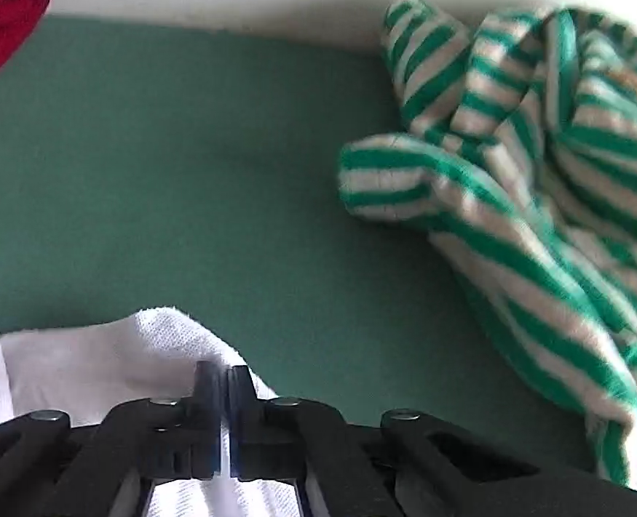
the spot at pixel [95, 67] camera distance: 0.287 m.
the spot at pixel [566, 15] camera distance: 0.247 m.
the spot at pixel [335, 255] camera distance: 0.223 m.
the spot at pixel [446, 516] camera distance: 0.066 m.
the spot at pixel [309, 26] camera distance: 0.320 m.
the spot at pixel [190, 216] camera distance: 0.224 m.
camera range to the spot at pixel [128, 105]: 0.267 m.
